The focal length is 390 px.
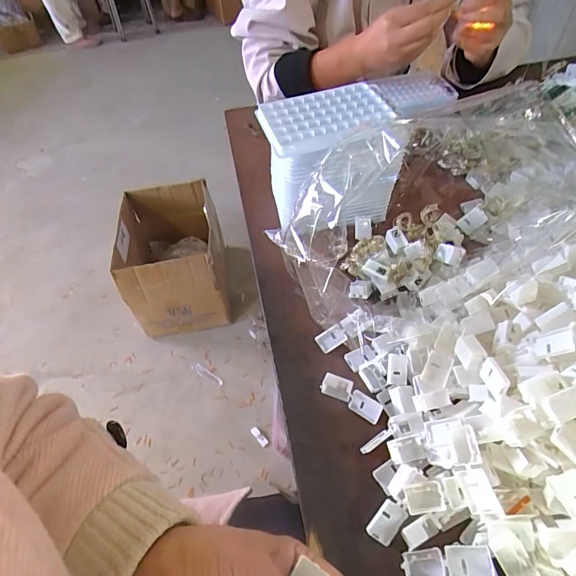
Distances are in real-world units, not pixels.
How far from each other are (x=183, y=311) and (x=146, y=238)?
1.205ft

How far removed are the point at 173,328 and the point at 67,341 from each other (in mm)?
427

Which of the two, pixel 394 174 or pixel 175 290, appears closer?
pixel 394 174

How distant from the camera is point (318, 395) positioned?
351 millimetres

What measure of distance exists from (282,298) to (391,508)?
219mm

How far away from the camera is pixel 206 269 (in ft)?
3.435

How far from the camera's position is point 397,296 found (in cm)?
39.9

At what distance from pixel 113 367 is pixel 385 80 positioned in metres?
1.076

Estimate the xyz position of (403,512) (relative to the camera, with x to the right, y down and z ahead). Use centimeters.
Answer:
(8.3, 16.2, 28.0)

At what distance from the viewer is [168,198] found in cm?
127.0

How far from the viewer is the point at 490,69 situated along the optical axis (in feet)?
2.024

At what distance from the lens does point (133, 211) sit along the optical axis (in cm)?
130.4

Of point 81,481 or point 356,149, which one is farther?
point 356,149

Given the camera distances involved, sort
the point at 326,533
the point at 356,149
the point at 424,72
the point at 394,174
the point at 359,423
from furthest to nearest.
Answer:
the point at 424,72
the point at 394,174
the point at 356,149
the point at 359,423
the point at 326,533

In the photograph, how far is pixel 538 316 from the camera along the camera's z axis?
0.307 meters

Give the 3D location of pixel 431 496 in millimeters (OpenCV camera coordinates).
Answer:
(102, 149, 278)

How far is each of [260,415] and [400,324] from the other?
78.5 cm

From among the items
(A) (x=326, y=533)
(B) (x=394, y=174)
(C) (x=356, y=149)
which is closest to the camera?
(A) (x=326, y=533)

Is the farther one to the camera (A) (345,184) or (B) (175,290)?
(B) (175,290)

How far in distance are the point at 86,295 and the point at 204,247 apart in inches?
18.77

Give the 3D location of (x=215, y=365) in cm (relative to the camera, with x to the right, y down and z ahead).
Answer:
(-21.7, 23.2, 116.6)

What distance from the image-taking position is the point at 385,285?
0.391 metres

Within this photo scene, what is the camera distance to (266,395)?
1100mm
